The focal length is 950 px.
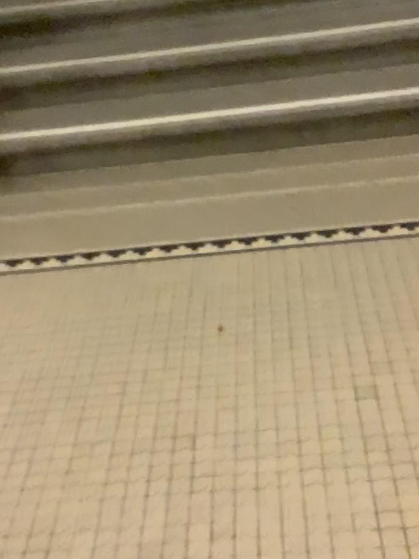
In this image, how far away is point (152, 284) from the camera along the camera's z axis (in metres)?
2.66

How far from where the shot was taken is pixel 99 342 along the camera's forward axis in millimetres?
2444

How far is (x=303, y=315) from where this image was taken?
2.43 m

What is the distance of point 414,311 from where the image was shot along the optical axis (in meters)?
2.38

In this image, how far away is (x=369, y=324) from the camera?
2360mm

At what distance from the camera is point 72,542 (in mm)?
1820

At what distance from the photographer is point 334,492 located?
1853 mm

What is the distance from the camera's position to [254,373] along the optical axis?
7.36 feet

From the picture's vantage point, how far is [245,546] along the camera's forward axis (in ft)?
5.78
